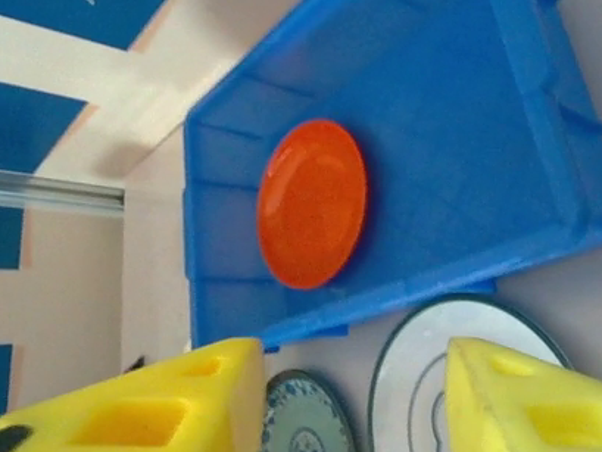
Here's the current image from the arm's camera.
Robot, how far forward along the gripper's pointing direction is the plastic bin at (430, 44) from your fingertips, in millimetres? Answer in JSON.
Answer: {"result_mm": 386}
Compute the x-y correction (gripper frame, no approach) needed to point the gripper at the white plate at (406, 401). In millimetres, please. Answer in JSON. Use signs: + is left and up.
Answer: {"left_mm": -40, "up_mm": -274}
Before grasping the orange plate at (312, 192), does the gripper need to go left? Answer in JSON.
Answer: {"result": true}
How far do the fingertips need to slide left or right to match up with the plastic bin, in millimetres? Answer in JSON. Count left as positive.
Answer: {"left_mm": -61}
